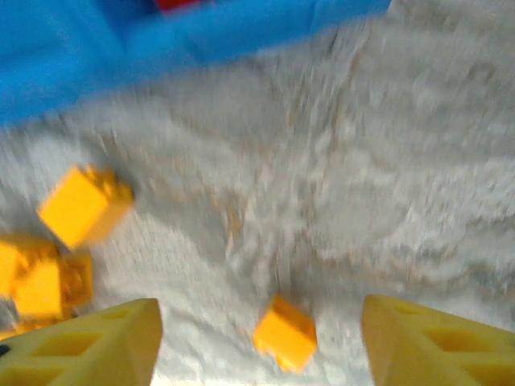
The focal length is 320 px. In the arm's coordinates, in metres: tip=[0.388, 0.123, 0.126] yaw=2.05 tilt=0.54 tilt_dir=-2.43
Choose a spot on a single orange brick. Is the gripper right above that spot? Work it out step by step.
Single orange brick: at (283, 342)
Going straight down, the gripper lands at: (285, 262)
Error right in the picture ≈ 0.000 m
Error up in the picture ≈ -0.038 m
Picture right, in the arm's axes = (cos(yaw), sin(yaw)) = (cos(2.05), sin(2.05)) = (-0.461, 0.887)
Picture up, in the arm's axes = (-sin(yaw), cos(yaw)) = (-0.887, -0.461)
Move = error right * picture right + error up * picture up = 0.000 * (-0.461, 0.887) + (-0.038) * (-0.887, -0.461) = (0.034, 0.018) m
Goal = tip + move = (0.388, 0.123) + (0.034, 0.018) = (0.422, 0.141) m
Distance to move = sqrt(0.034^2 + 0.018^2) = 0.038 m
Lined up (within 0.02 m)? 0.038 >= 0.02, so no
